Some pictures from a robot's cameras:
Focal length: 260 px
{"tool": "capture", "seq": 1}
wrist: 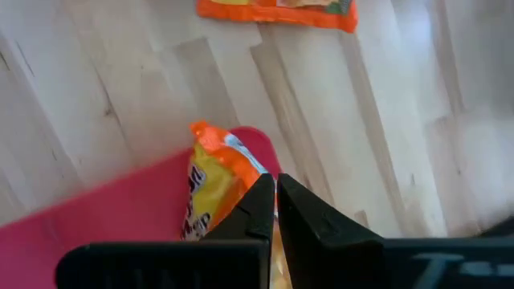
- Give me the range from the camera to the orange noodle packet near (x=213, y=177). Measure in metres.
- 0.164 meters
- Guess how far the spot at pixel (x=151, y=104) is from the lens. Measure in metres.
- 0.207 meters
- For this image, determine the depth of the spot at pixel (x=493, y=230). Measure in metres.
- 0.296 meters
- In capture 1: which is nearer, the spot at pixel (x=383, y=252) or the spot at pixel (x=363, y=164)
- The spot at pixel (x=383, y=252)
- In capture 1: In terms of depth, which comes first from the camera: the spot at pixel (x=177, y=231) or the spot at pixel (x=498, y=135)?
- The spot at pixel (x=177, y=231)
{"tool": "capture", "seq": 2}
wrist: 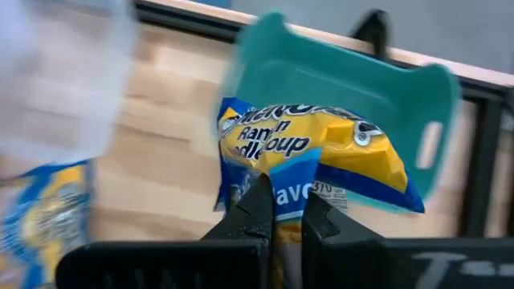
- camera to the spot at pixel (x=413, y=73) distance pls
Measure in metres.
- 0.263 meters
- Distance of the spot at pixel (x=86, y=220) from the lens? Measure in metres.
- 0.282 meters
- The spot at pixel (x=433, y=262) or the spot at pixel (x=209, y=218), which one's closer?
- The spot at pixel (x=433, y=262)
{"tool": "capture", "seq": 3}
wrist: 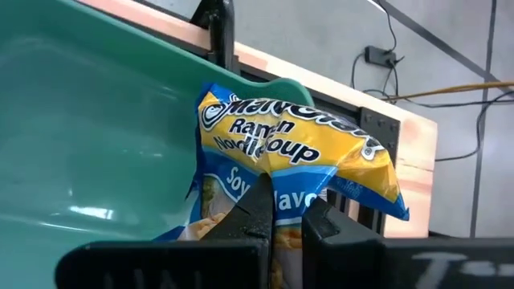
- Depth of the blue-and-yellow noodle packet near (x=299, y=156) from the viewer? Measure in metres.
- 0.088 meters
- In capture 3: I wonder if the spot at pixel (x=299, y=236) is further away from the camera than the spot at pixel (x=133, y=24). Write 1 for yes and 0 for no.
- 0
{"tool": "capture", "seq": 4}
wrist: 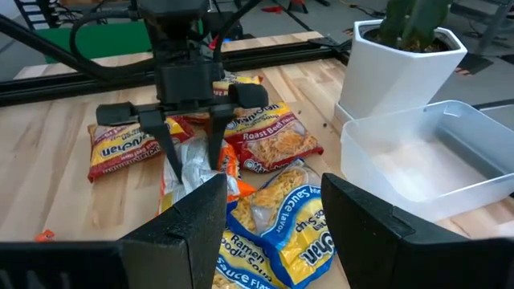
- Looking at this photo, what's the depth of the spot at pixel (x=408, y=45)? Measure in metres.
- 0.321 meters
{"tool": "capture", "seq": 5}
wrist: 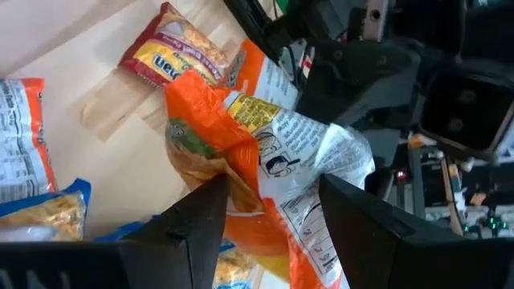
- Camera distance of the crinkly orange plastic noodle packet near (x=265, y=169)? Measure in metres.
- 0.098 meters
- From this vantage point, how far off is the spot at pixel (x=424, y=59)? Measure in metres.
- 0.145 meters
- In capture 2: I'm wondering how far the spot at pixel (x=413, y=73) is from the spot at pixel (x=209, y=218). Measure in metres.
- 0.267 meters
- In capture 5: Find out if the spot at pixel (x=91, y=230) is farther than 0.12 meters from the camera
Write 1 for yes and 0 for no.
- 1
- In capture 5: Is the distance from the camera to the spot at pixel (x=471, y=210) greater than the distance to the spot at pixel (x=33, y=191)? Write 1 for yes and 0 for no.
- 1
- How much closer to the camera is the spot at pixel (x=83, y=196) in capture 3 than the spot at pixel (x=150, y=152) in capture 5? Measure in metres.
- 0.103 meters
